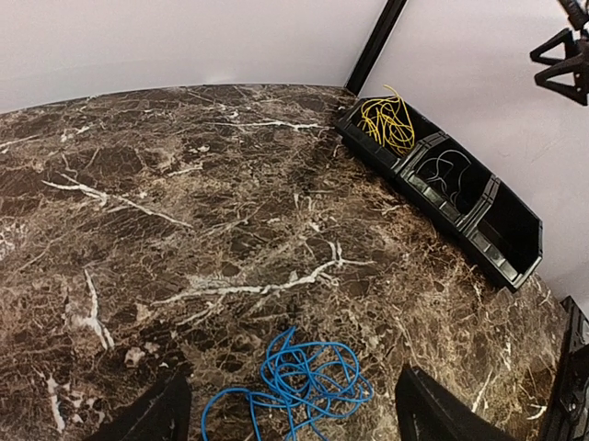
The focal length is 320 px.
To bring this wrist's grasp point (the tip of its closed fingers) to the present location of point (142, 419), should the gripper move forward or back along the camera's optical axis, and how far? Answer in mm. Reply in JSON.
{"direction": "back", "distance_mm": 32}

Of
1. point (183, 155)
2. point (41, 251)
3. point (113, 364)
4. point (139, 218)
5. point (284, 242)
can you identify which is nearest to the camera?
point (113, 364)

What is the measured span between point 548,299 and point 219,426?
0.573 m

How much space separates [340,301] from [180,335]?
0.148 meters

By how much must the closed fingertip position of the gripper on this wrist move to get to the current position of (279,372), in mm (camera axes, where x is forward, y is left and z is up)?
(129, 8, -61)

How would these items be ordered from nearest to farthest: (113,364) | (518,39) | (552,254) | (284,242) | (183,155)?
(113,364), (284,242), (183,155), (518,39), (552,254)

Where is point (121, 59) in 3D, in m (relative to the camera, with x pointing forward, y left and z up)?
(0.391, 0.252, 0.248)

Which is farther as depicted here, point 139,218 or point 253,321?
point 139,218

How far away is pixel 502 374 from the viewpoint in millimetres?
282

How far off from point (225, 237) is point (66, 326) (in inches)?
6.40

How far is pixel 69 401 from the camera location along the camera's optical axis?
0.497 ft

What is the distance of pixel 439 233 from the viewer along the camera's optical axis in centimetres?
42.2

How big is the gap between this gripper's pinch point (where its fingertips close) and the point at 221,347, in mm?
144

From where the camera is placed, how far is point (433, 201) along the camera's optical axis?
0.405m

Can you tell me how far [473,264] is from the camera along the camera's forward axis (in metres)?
0.404

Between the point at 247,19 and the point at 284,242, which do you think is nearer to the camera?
the point at 284,242

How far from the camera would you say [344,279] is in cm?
30.6

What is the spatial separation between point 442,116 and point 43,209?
73.0cm

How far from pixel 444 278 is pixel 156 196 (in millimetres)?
347

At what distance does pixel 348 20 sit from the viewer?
1.940 feet

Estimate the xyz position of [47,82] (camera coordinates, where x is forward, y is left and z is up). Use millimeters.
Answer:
(335, 347, 203)

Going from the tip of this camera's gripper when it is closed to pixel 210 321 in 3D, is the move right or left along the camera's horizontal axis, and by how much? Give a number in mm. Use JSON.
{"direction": "left", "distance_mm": 62}

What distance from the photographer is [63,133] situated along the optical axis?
1.006ft

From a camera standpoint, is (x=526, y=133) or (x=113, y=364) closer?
(x=113, y=364)

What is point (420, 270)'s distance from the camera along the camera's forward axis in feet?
1.163

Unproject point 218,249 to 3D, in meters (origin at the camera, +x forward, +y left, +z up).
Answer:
(0.281, 0.062, -0.025)

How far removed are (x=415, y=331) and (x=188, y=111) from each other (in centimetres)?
40.1
